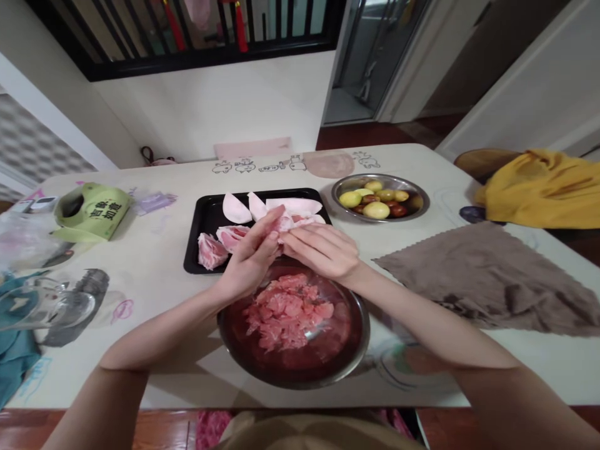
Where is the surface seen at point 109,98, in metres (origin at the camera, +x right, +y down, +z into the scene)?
(-0.823, -0.742, 0.680)

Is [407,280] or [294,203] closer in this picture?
[407,280]

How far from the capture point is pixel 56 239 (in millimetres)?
363

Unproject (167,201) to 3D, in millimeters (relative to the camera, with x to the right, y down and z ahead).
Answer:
(-388, -93, 502)

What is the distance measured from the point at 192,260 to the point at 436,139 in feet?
9.288

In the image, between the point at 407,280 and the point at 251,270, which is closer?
the point at 251,270

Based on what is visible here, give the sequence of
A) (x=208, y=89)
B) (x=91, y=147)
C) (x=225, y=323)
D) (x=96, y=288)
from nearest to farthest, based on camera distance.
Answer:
(x=225, y=323), (x=96, y=288), (x=91, y=147), (x=208, y=89)

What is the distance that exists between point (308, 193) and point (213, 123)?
33.40 inches

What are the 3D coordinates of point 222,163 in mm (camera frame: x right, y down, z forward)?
(-278, -295, 658)

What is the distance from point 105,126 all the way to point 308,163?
1.093m

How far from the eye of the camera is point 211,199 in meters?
0.485

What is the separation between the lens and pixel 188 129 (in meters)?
0.926

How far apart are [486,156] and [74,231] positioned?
116.1cm

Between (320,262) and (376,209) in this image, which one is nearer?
(320,262)

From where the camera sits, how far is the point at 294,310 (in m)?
0.325

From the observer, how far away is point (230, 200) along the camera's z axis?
495mm

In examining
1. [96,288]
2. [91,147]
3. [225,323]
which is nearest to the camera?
[225,323]

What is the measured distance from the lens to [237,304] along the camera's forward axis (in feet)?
1.101

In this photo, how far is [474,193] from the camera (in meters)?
0.621

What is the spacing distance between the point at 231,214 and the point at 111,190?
358mm

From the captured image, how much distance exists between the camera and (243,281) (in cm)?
21.9

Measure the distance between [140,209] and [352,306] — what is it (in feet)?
1.942

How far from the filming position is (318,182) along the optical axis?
2.007 feet
